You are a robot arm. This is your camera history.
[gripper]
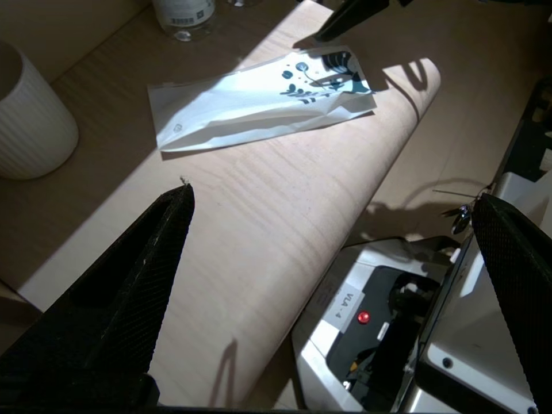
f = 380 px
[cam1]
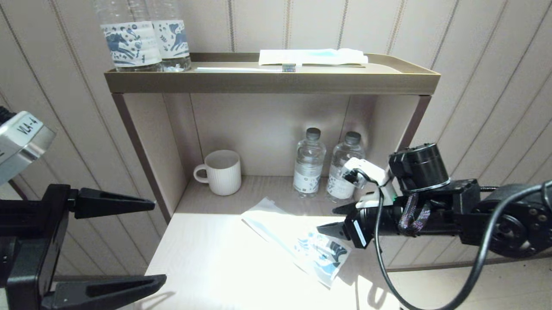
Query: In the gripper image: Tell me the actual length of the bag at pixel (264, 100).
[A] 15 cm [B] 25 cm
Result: [B]
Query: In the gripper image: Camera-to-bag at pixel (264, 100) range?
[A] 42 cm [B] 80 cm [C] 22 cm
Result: [A]
